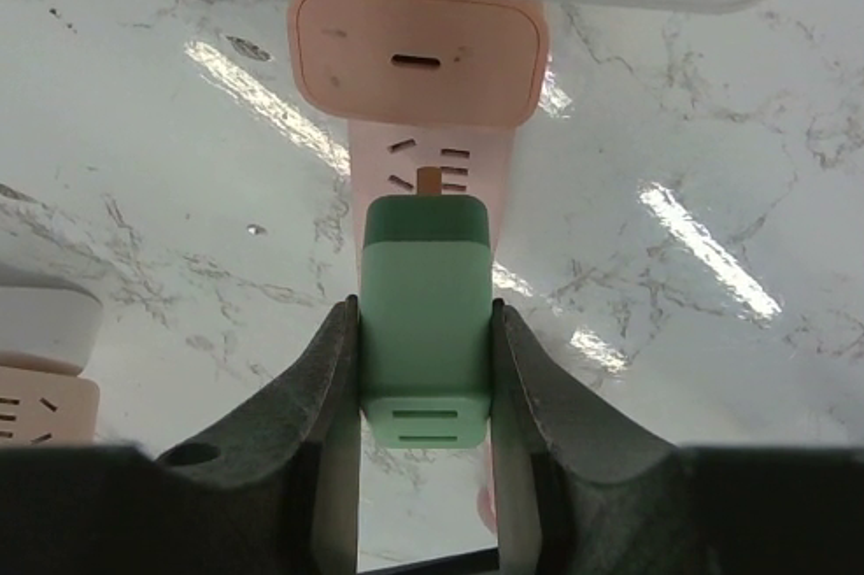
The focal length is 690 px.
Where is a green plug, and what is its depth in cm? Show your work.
Location: (428, 253)
Edge pixels: (425, 197), (425, 447)
Size in the image = 447 - 197 = 250 px
Physical size: about 5.2 cm
Depth = focal length * physical size / size in the image = 690 * 5.2 / 250 = 14.4 cm
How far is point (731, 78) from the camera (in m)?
0.189
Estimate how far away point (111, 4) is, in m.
0.193
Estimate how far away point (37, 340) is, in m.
0.281
